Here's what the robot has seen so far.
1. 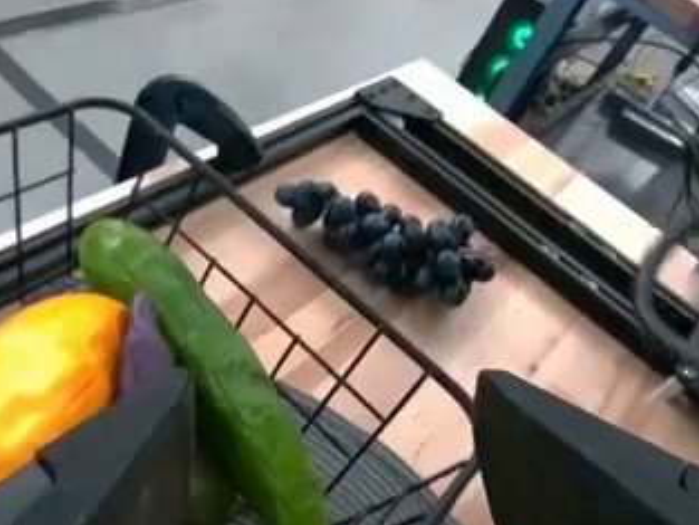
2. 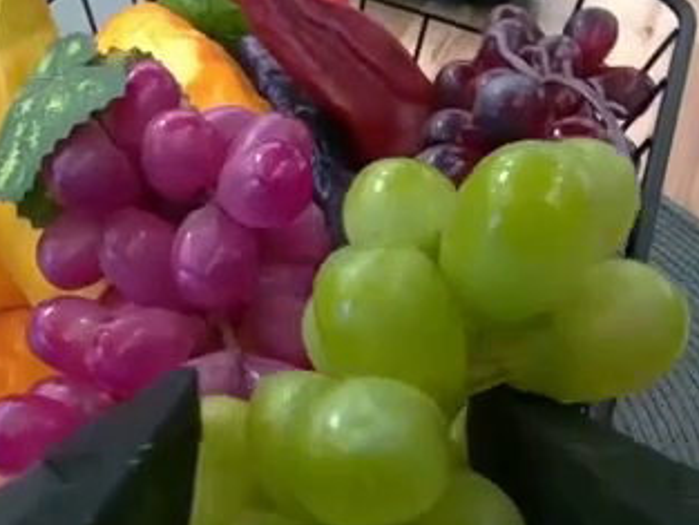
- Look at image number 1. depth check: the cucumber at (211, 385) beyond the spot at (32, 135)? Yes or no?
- No
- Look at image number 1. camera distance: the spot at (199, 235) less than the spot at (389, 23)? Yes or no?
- Yes
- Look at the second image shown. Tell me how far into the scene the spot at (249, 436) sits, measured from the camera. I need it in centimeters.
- 10 centimetres or so.
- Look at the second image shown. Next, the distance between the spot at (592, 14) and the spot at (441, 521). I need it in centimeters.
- Around 20 centimetres.
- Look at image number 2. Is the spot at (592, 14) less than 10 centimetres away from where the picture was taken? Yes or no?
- No
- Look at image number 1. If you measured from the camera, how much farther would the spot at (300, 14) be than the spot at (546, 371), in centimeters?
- Something like 204 centimetres.
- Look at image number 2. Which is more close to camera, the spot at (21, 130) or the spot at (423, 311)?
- I'd say the spot at (423, 311).
